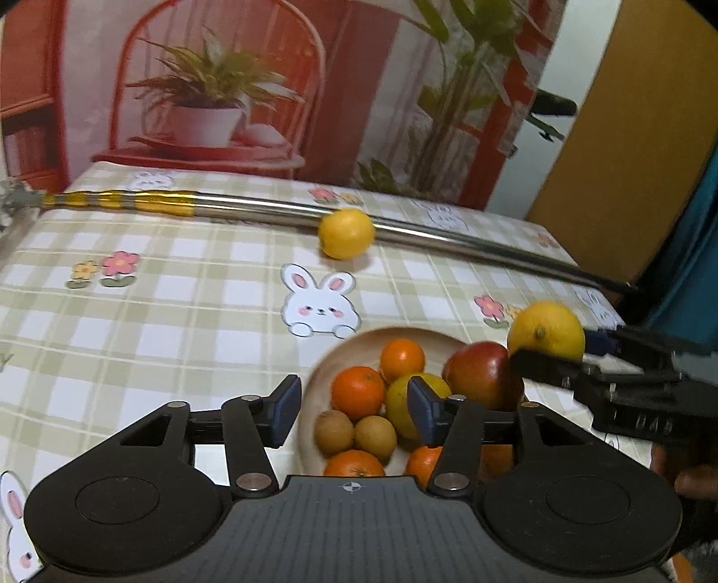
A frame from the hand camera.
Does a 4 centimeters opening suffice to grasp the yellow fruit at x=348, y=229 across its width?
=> nope
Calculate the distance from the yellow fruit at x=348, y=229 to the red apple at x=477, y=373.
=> approximately 19.2 centimeters
